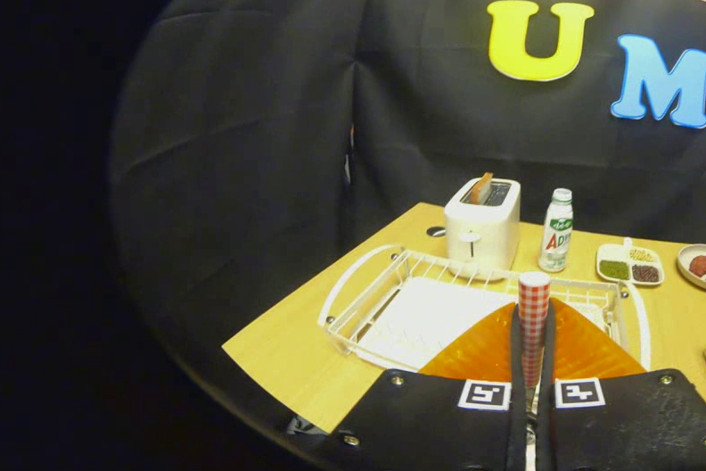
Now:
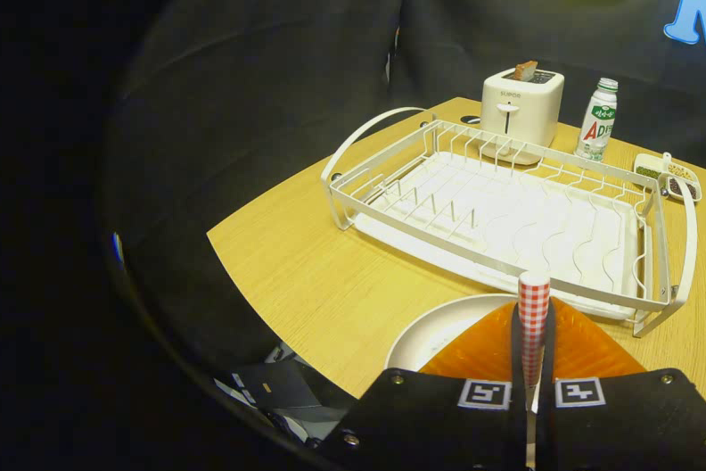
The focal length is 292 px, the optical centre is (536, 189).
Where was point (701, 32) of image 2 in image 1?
[648, 104]
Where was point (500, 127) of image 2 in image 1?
[466, 252]
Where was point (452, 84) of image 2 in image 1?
[413, 190]
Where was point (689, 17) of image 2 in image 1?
[634, 89]
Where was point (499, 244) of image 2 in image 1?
hidden
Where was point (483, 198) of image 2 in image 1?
[464, 320]
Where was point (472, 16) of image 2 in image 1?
[422, 114]
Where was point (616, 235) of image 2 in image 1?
hidden
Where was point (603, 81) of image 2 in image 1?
[556, 193]
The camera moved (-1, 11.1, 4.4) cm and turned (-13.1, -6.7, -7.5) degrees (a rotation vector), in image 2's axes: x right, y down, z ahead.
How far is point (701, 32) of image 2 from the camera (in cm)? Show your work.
Same point in image 1: (648, 104)
Lens distortion: too large to triangulate
Depth by eye ≈ 62.0 cm
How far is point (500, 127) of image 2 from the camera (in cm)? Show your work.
Same point in image 1: (466, 252)
Lens distortion: too large to triangulate
Depth by eye ≈ 47.6 cm
